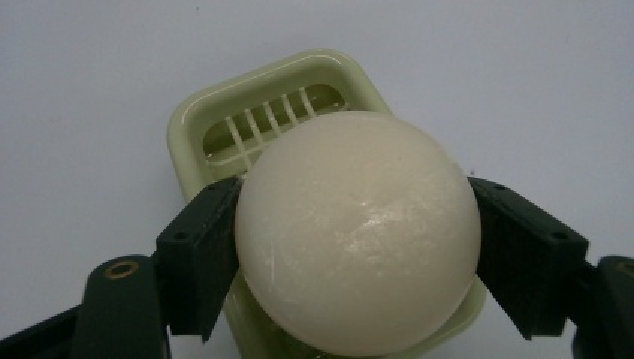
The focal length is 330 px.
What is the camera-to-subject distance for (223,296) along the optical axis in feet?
0.264

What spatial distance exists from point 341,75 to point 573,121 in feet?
0.403

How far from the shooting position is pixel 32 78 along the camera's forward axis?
0.175 meters

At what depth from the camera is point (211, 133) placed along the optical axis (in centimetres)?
14.0

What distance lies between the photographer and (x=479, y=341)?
0.128m

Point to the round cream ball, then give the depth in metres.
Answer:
(358, 231), 0.072 metres

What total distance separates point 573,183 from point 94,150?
23.1cm

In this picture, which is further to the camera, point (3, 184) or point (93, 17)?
point (93, 17)

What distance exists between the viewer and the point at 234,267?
86 millimetres

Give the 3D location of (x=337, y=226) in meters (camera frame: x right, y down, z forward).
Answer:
(0.004, 0.010, 0.072)

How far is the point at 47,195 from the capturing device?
0.151 metres

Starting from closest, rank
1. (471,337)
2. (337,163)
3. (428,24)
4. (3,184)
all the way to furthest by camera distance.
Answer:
(337,163)
(471,337)
(3,184)
(428,24)

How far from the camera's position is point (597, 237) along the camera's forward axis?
0.466 feet

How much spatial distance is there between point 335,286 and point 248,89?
0.317ft

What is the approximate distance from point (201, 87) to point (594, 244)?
0.201 metres

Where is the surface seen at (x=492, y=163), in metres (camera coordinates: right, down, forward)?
(0.084, -0.008, 0.155)

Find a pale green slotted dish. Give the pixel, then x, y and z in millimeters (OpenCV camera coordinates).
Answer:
(196, 124), at (-49, -22, 133)

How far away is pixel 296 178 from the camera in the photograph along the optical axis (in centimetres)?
7.8

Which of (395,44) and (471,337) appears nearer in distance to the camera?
(471,337)
